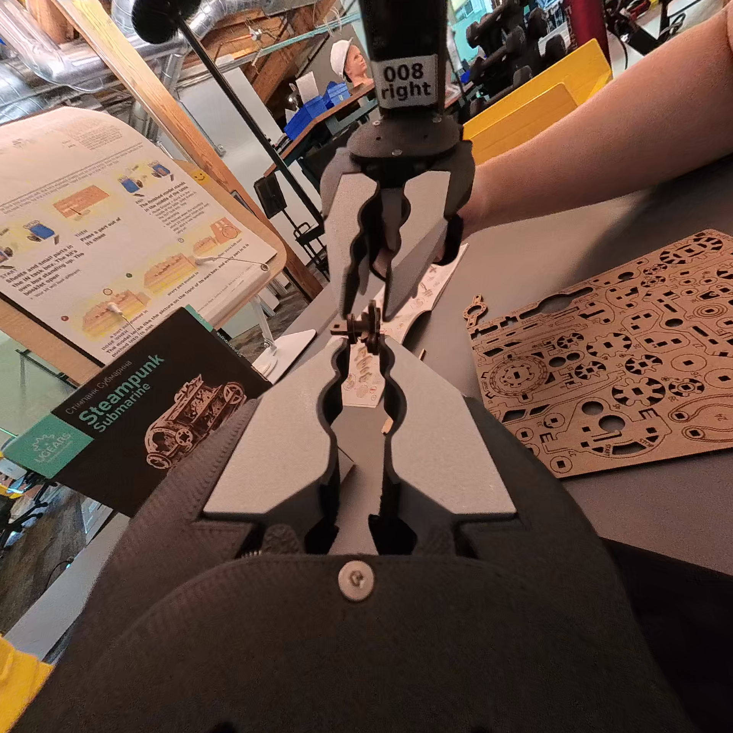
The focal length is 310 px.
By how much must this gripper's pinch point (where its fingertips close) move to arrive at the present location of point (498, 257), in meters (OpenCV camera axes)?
(0.162, -0.119, 0.224)

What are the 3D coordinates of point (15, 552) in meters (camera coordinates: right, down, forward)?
(-4.014, 2.126, 3.520)

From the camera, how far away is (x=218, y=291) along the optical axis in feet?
1.456

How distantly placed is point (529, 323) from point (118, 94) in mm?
4785

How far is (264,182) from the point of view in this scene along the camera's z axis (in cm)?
269.4

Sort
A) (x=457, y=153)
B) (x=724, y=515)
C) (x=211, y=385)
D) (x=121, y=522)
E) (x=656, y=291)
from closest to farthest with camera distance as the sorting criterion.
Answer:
(x=724, y=515) < (x=457, y=153) < (x=656, y=291) < (x=211, y=385) < (x=121, y=522)

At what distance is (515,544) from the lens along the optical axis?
2.30 inches

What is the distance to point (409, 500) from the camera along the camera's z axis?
0.069m

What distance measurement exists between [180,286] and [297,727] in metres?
0.487

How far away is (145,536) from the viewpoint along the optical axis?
0.060 metres

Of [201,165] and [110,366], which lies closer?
[110,366]

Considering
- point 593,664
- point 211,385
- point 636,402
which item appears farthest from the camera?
point 211,385

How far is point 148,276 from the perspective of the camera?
412mm

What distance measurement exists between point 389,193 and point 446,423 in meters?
0.182

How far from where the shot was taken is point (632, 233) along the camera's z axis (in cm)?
27.0

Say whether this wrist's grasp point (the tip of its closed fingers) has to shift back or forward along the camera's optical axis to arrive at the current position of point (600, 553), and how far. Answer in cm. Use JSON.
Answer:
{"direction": "back", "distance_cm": 9.6}

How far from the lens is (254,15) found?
4119mm

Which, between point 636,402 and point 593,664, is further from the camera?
point 636,402

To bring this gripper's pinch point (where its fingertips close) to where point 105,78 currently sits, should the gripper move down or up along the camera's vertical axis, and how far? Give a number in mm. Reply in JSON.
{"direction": "up", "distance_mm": 2287}

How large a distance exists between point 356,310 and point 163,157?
0.366 meters

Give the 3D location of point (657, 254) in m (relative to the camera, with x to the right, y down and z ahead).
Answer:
(0.221, -0.085, 0.234)

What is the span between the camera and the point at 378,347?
5.41 inches

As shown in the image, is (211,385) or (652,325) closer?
(652,325)

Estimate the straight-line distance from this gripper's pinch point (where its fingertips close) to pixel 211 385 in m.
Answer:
0.276

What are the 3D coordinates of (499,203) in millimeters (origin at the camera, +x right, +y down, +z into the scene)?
(123, -151, 284)

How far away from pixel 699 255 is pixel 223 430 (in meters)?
0.311

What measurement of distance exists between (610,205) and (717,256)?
0.151 meters
